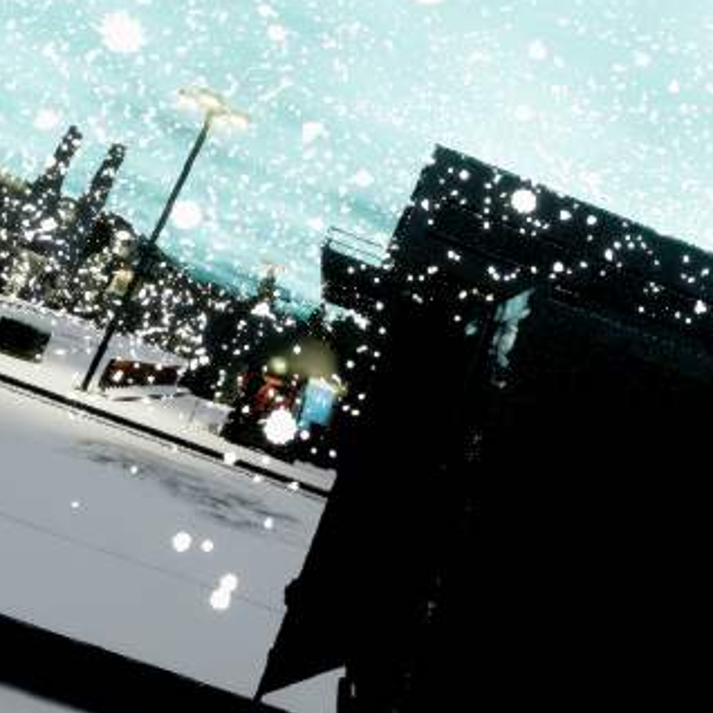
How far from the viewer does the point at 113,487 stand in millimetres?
13878

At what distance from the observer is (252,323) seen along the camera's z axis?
133ft

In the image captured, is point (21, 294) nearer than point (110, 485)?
No

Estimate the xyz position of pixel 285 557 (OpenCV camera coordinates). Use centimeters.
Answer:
(-112, 331, 1338)

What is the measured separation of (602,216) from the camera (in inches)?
1302

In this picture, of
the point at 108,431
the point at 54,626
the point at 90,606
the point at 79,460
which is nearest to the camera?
the point at 54,626

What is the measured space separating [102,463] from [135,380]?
15.0 meters

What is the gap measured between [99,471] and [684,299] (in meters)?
28.4

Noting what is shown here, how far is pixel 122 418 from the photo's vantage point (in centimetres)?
2087

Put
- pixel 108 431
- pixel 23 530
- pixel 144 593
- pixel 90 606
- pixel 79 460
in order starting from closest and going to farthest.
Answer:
pixel 90 606
pixel 144 593
pixel 23 530
pixel 79 460
pixel 108 431

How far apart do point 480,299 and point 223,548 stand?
2249cm

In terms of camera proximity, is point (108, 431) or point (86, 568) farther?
point (108, 431)

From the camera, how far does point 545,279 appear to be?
11.4 feet

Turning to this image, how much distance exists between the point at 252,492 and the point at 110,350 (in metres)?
37.8

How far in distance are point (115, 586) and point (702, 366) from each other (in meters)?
6.85

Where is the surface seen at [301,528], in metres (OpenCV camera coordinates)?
(-1.05, 3.46, 16.30)

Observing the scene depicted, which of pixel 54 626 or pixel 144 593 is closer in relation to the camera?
pixel 54 626

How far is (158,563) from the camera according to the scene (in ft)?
31.2

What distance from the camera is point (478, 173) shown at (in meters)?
33.1

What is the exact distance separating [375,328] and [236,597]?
77.4ft

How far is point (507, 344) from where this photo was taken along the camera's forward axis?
156 inches

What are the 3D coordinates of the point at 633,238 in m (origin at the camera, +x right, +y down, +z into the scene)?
(13.57, -5.78, 33.36)

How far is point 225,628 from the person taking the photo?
828 cm
